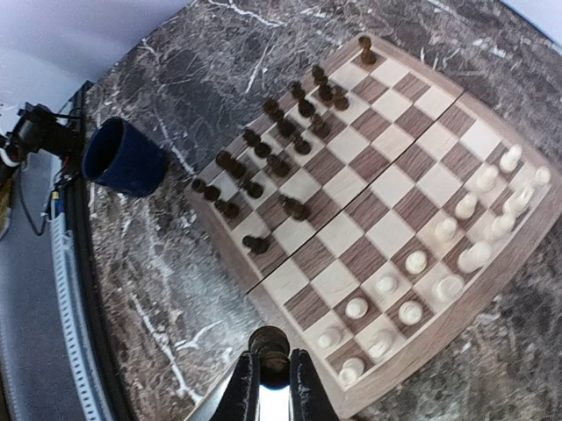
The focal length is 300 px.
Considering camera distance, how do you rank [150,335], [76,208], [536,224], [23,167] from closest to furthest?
[536,224] → [150,335] → [76,208] → [23,167]

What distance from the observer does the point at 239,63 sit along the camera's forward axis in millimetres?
398

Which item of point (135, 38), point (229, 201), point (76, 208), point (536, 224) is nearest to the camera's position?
point (536, 224)

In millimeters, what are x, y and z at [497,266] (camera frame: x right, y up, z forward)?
(179, -43, 191)

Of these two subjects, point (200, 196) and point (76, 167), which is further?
point (76, 167)

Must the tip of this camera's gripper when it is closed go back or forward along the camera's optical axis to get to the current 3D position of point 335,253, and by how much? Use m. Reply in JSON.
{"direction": "forward", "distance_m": 0.153}

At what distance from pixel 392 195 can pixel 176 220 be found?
0.813 ft

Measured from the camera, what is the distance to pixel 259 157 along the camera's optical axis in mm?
303

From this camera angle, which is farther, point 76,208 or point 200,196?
point 76,208

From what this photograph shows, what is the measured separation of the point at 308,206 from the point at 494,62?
28.2cm

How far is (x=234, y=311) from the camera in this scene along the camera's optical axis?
0.965 ft

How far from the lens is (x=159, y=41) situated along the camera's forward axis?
520 mm

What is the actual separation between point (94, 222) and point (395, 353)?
452mm

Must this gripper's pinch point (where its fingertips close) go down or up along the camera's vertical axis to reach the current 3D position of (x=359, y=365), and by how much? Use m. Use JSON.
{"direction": "down", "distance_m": 0.069}

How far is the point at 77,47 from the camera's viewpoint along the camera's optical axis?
52.9 centimetres

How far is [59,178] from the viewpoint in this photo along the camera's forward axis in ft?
1.654

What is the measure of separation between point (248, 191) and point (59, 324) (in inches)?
16.43

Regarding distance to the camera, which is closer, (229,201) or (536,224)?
(536,224)

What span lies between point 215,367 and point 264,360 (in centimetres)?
23.8

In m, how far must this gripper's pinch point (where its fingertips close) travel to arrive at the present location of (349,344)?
0.151

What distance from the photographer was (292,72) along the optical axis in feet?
1.165

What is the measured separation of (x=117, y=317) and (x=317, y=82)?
1.242ft

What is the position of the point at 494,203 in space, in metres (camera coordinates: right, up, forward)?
(0.185, 0.007, 0.204)

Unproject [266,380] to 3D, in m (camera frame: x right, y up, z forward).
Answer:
(-0.002, -0.048, 0.077)

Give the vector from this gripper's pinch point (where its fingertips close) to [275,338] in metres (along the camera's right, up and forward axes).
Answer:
(0.001, 0.008, 0.005)

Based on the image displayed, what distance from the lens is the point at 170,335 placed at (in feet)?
1.032

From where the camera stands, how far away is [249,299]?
292mm
